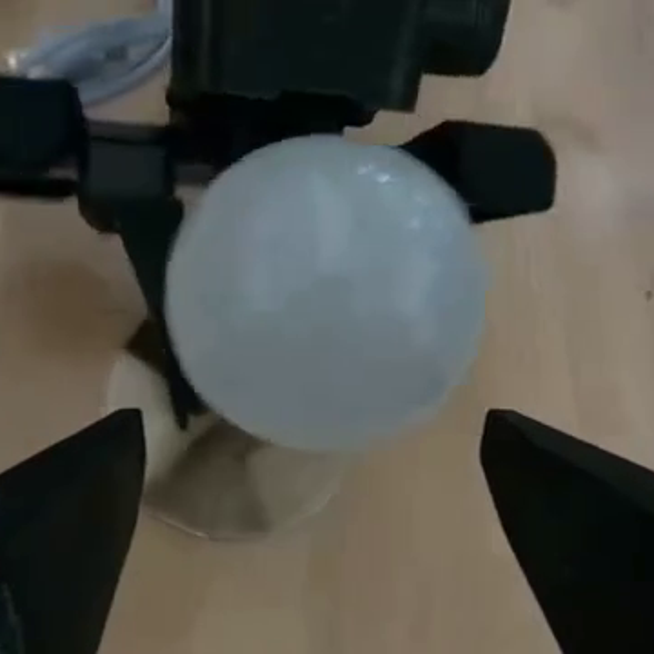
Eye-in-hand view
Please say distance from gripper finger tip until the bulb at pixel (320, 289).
approximately 1.1 inches
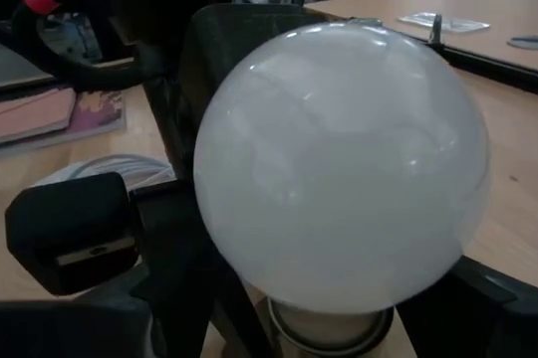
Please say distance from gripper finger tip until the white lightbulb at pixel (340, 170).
approximately 2.2 inches
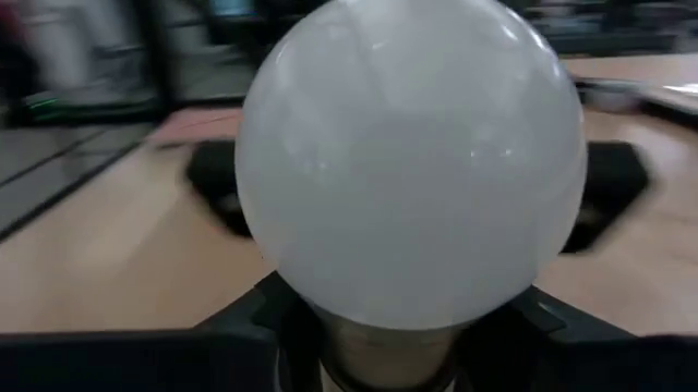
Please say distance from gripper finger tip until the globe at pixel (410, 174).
approximately 2.2 inches
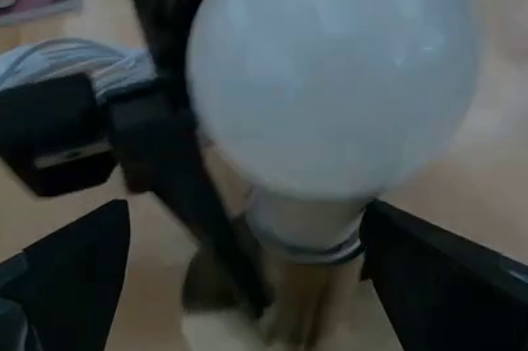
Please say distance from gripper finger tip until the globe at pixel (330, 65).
approximately 2.0 inches
